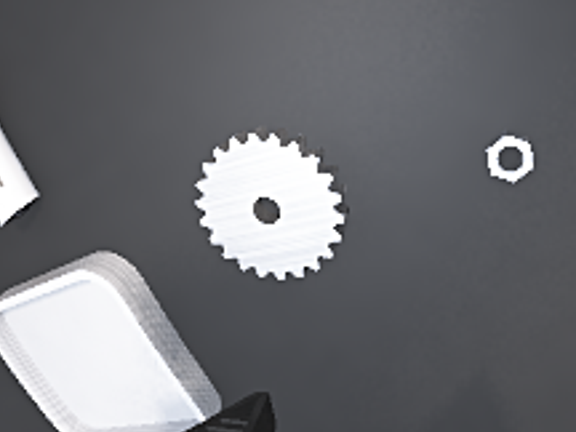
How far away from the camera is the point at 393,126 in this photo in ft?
0.509

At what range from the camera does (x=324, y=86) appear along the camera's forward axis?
0.515 feet

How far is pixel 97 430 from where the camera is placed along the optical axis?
0.898ft

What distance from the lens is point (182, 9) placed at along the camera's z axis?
16.1cm

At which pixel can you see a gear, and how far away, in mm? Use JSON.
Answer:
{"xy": [289, 185], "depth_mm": 165}

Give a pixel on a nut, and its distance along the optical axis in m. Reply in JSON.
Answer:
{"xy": [516, 166], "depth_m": 0.144}

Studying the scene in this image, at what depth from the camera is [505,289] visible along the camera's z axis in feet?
0.545

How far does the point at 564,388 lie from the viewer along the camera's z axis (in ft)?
0.577

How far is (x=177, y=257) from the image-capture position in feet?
0.667

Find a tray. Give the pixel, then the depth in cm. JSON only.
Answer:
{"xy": [100, 356], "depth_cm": 24.3}

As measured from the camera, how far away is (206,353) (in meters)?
0.222
